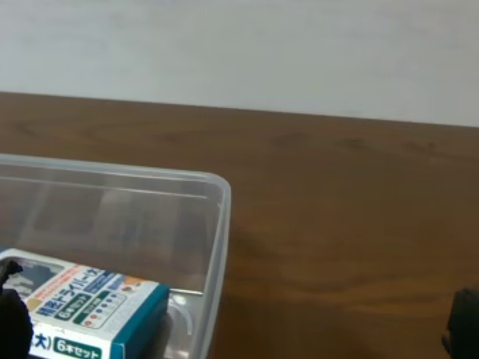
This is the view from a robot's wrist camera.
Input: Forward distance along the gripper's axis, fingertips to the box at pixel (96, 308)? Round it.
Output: About 13 cm along the axis.
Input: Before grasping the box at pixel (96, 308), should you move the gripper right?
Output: No.
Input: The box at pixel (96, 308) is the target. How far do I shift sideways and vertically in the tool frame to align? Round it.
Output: Shift 8 cm to the left and 11 cm down.
